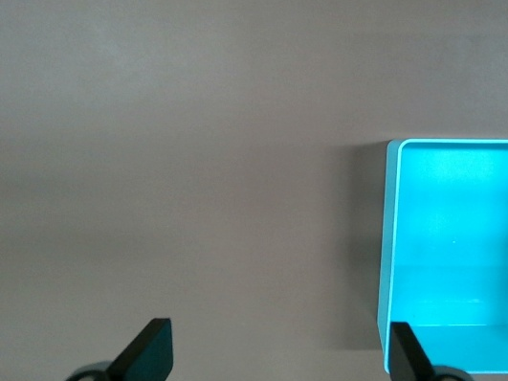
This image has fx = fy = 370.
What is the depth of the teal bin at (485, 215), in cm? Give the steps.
Physical size ≈ 32.6 cm
Edge pixels: (484, 372), (490, 140)
Size in pixels = sqrt((490 - 484)^2 + (372 - 140)^2) = 232 px
Depth = focal length * physical size / size in pixels = 370 * 32.6 / 232 = 52.0 cm
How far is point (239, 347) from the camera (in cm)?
59.9
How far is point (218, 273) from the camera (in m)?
0.570
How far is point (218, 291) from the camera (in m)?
0.576
